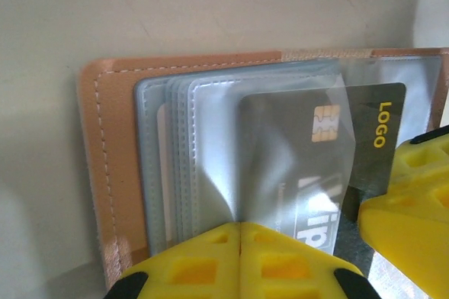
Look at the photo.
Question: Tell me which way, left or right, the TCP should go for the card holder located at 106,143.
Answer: left

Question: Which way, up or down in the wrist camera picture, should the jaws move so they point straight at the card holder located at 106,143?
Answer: up

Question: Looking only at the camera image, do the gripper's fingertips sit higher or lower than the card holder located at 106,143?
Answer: lower

